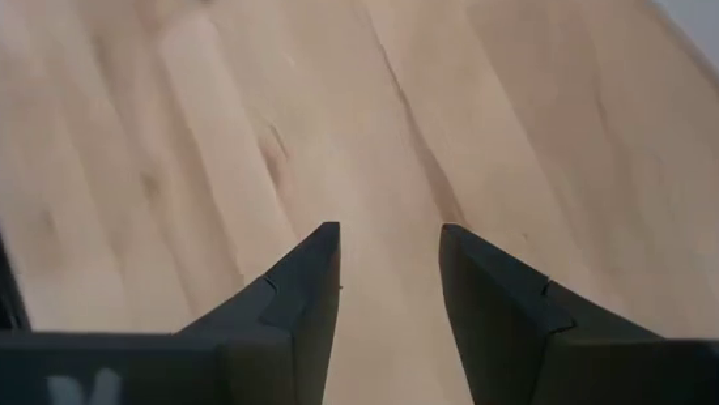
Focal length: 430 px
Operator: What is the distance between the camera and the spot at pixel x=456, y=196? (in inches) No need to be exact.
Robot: Approx. 9in.
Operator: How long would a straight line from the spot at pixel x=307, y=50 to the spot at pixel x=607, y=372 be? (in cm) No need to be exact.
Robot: Approx. 23cm.
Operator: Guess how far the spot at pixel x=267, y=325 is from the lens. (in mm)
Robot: Approx. 59mm.
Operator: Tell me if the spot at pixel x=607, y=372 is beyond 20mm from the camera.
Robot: Yes.
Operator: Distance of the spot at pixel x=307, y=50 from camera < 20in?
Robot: Yes.
